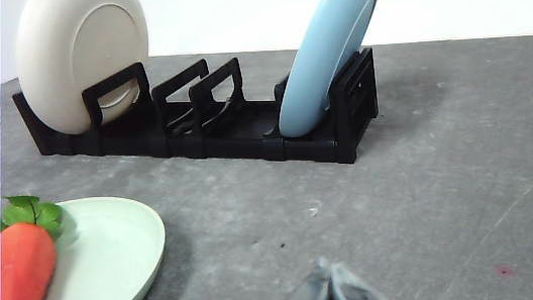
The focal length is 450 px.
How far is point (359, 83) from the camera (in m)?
0.450
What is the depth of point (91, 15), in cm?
46.7
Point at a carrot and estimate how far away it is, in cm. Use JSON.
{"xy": [32, 220], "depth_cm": 35.9}
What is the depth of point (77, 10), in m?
0.448
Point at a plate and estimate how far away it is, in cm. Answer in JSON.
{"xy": [111, 242], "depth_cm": 37.6}
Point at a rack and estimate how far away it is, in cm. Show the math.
Location: (203, 126)
Opposite edges: (193, 65), (199, 158)
Span in the image = √((199 - 193)² + (158 - 65)²) = 93 px
Actual span ≈ 10.6 cm
Distance from the camera = focal length × actual span / span in the image = 450 × 10.6 / 93 = 51.3 cm
